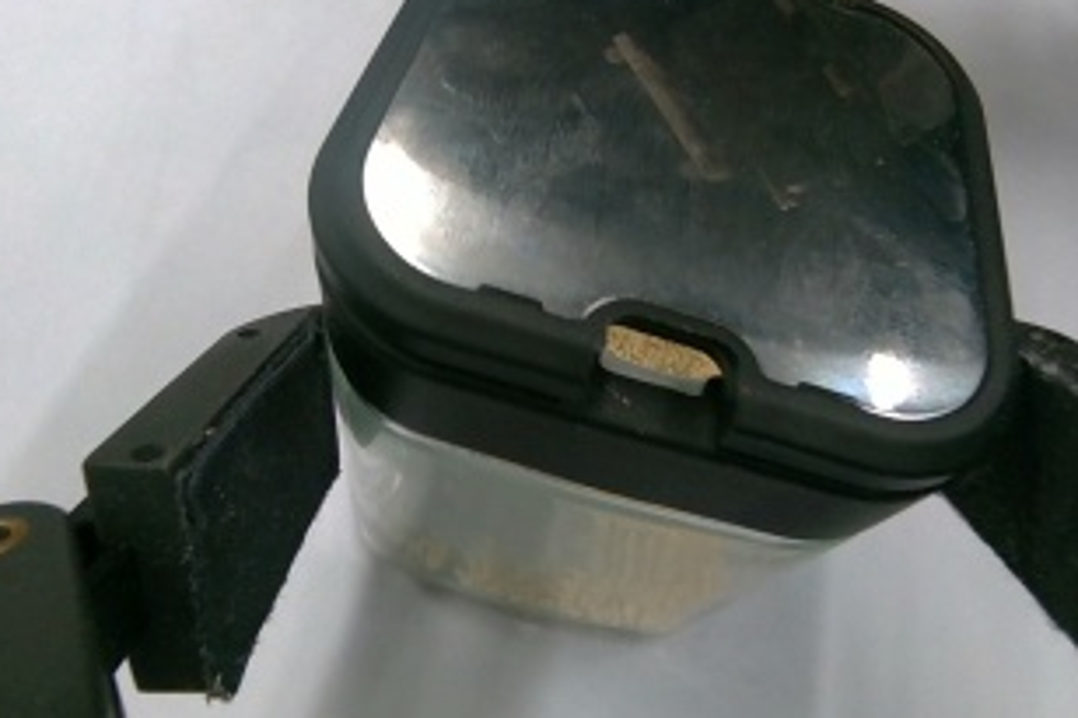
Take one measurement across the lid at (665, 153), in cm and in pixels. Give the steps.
Physical size ≈ 7.0 cm
Edges: (396, 28), (1005, 313)
Size in the image = sqrt((1005 - 396)^2 + (313 - 28)^2) = 672 px
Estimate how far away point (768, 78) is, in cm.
10.0
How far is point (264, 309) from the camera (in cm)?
16.1
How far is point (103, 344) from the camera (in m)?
0.151
